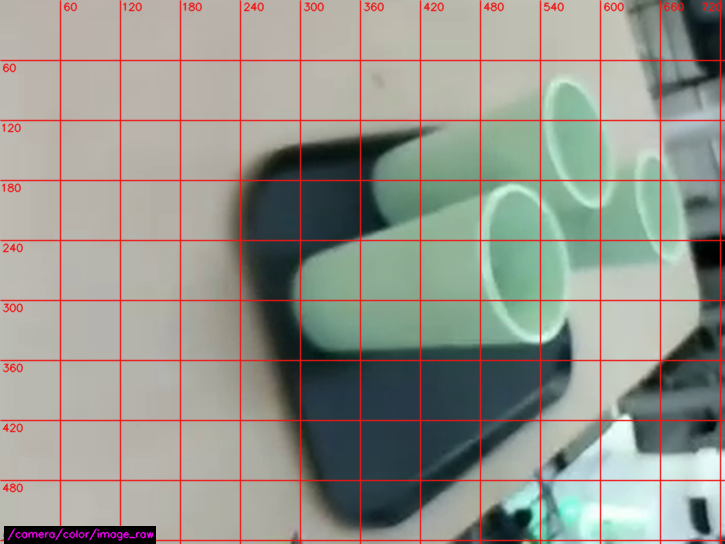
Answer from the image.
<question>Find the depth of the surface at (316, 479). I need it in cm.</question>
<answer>50.0</answer>
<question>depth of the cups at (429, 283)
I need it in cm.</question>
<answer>42.6</answer>
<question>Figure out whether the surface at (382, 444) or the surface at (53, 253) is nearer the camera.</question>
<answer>surface at (53, 253)</answer>
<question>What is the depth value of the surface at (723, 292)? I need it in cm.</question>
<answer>225.3</answer>
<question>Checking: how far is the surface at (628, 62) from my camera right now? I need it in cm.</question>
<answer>100.0</answer>
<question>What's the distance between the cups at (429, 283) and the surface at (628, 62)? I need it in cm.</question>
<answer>71.7</answer>
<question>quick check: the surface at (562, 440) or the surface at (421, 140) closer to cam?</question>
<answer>surface at (421, 140)</answer>
